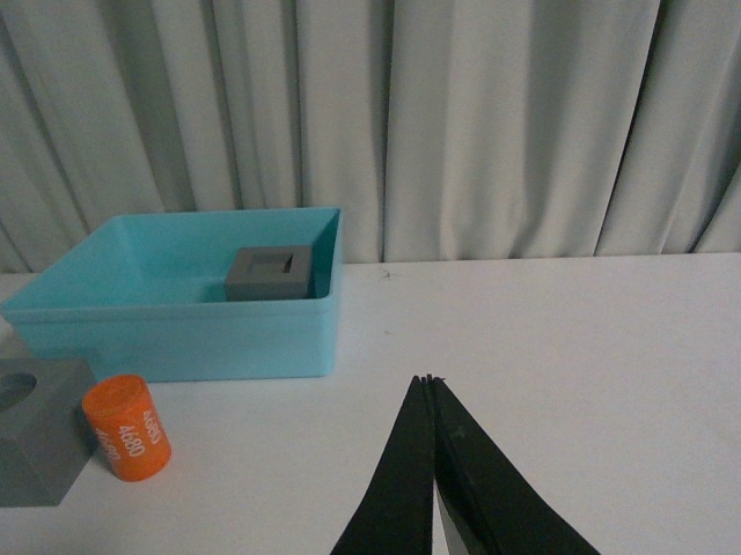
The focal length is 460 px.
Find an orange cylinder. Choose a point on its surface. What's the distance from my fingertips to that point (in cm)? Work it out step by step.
Where the fingertips would meet: pixel (407, 386), depth: about 10.0 cm
Orange cylinder: pixel (119, 407), depth: about 34.8 cm
Forward = object depth - fingertip depth = 34.8 - 10.0 = 24.8 cm
Right of the fingertips: about -19.9 cm
Down from the fingertips: about 7.2 cm
Straight-line distance = sqrt(forward^2 + right^2 + down^2) = sqrt(24.8^2 + (-19.9)^2 + 7.2^2) = 32.6 cm
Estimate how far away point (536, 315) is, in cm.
57.6
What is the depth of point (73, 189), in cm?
62.6
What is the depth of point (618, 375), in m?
0.483
